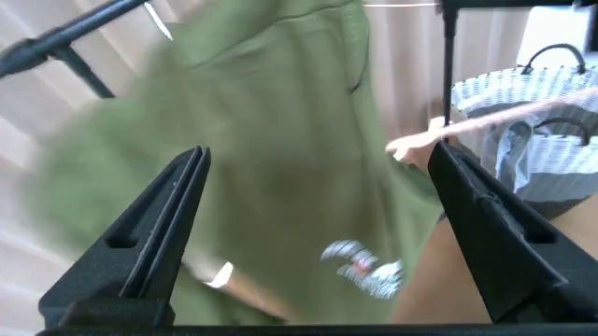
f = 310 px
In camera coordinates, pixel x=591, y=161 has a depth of 761 mm.
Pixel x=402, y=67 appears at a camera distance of 1010 mm.
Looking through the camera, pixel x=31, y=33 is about 550 mm away.
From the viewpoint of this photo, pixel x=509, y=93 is 963 mm away.
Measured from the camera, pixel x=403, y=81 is 1047 mm away.
